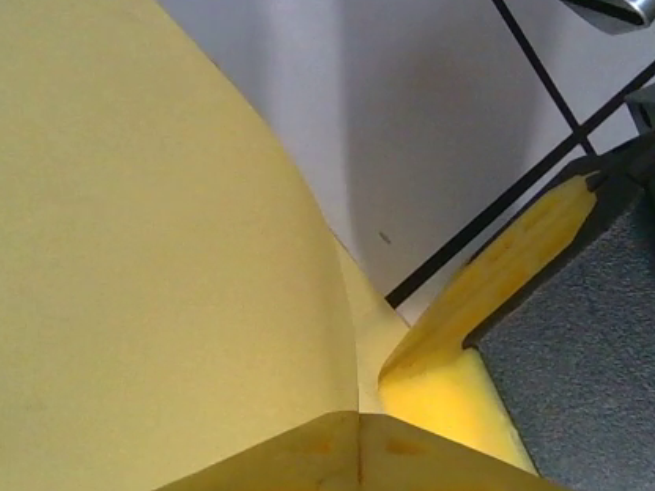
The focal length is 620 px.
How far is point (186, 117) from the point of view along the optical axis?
137mm

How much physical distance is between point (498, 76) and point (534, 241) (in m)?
0.073

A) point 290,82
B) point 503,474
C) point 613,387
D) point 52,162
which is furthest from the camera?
point 290,82

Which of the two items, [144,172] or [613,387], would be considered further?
[144,172]

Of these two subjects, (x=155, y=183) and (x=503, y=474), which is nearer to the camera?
(x=503, y=474)

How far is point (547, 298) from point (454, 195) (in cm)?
6.9

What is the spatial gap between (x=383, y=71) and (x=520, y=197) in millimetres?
52

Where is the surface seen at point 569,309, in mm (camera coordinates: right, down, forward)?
(38, 10, 97)

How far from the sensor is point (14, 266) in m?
0.120

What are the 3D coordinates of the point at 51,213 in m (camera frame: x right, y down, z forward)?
(-0.055, -0.006, 0.124)

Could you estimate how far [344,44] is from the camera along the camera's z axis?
0.155 metres

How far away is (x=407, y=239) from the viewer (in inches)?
6.13

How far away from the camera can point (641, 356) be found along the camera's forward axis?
0.096 metres

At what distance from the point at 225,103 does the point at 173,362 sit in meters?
0.058

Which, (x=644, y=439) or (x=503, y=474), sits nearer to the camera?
(x=503, y=474)

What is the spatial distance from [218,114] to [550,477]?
0.099m

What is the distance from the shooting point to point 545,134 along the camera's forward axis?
179mm

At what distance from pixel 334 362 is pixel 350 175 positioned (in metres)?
0.045

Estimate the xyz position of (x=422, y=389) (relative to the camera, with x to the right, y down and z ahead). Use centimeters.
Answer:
(1.8, 2.7, 12.0)

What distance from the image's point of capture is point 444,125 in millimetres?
165

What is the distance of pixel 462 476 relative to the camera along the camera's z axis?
2.87 inches

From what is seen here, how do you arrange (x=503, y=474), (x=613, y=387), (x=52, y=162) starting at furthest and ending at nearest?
(x=52, y=162) > (x=613, y=387) > (x=503, y=474)

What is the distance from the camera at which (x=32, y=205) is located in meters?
0.123
